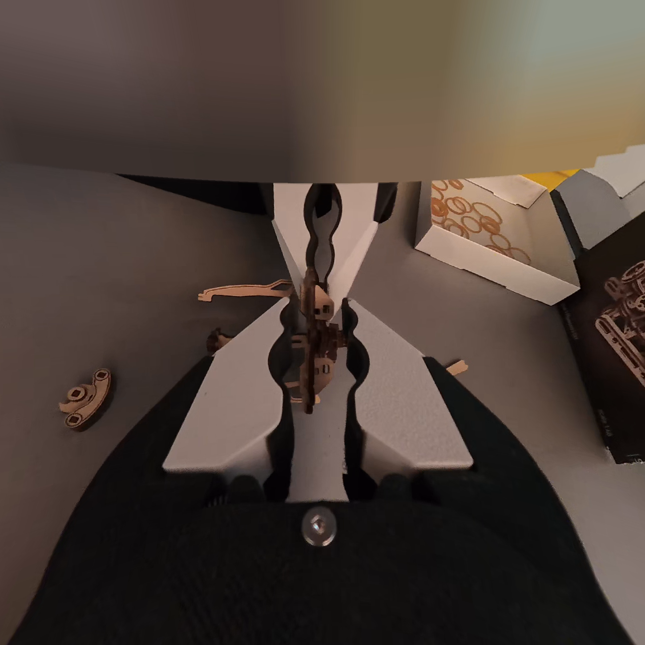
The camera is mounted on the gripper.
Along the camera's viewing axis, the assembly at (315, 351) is 0.15 m out.
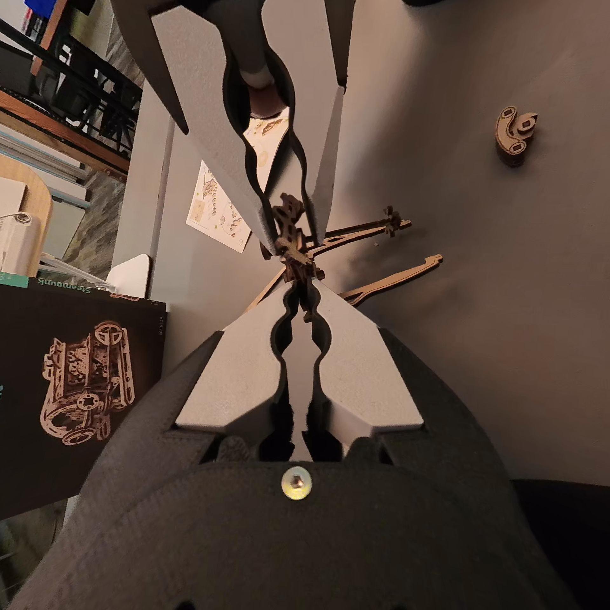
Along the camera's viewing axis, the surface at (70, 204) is 3.24 m out.
